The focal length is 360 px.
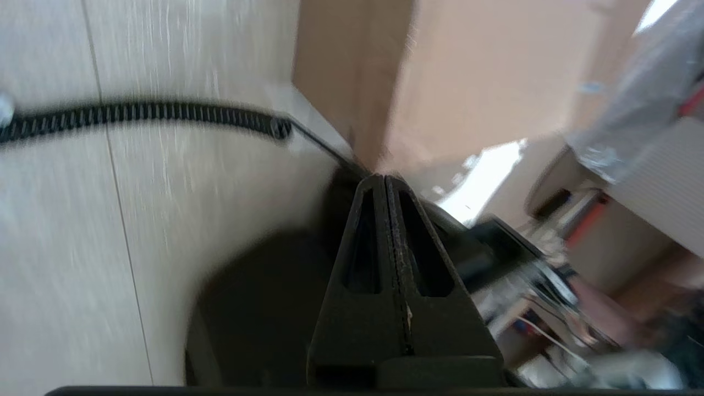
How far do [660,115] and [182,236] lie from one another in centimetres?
116.5

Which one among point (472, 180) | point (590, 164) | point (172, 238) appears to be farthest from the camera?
point (590, 164)

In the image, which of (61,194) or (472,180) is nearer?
(61,194)

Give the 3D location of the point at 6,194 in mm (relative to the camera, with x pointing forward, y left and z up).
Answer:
(273, 266, 7)

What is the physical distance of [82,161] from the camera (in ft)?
0.947

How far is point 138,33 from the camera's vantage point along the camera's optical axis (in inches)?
10.41

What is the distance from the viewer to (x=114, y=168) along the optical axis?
0.306 metres

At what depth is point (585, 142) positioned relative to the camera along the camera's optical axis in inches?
35.60

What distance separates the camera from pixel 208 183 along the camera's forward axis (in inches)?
14.52

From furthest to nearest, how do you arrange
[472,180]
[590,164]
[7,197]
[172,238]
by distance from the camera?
[590,164] → [472,180] → [172,238] → [7,197]

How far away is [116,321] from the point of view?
1.327 ft

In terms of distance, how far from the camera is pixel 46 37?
23.7cm

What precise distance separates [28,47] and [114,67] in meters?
0.048

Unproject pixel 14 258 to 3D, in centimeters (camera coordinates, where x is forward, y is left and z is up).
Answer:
(29.8, 28.4, -4.6)

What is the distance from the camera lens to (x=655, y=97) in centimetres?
89.6

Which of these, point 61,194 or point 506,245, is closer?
point 61,194

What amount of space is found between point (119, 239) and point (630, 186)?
3.901ft

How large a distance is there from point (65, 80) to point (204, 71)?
3.83 inches

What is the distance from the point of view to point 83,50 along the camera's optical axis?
25.0 cm

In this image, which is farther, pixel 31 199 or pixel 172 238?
pixel 172 238

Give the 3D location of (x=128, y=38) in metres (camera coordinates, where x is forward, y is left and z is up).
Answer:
(0.263, 0.167, 0.123)

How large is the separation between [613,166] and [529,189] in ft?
0.885

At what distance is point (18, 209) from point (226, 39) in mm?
216
